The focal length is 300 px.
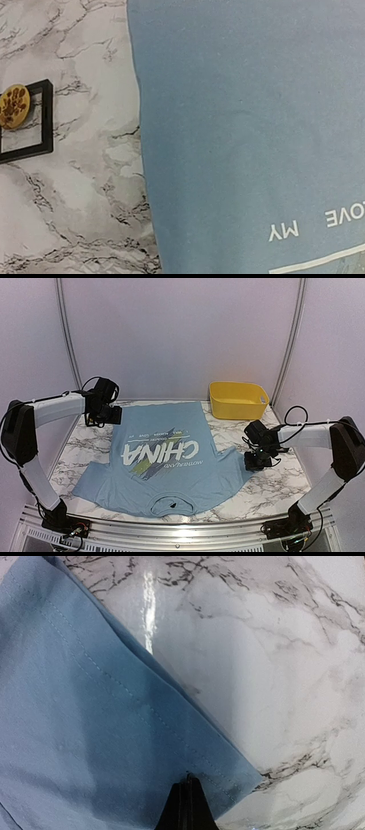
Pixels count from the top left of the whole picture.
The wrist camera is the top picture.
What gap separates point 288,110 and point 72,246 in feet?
0.69

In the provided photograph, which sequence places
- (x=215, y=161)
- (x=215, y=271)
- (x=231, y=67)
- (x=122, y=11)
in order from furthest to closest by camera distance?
(x=122, y=11) > (x=231, y=67) > (x=215, y=161) > (x=215, y=271)

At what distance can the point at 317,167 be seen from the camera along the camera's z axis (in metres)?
0.22

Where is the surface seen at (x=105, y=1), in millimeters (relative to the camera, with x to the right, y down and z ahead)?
(-83, -145, 292)

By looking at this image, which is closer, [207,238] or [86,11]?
[207,238]

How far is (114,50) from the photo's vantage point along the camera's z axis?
27.1cm

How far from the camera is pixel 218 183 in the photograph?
0.22 m

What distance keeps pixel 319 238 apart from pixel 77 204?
195 mm

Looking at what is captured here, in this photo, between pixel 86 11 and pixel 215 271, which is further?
pixel 86 11

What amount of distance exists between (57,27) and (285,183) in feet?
0.90

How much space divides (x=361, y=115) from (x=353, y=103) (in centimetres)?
1.3

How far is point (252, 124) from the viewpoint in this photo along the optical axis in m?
0.23

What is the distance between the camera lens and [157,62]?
260 millimetres

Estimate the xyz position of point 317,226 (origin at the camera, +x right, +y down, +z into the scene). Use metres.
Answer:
(0.103, 0.068, 0.205)

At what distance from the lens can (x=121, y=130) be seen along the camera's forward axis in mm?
247

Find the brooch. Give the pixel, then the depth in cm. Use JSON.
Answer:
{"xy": [13, 106], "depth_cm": 25.2}

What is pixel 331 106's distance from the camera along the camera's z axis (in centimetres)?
23.0

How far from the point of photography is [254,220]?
21.2cm
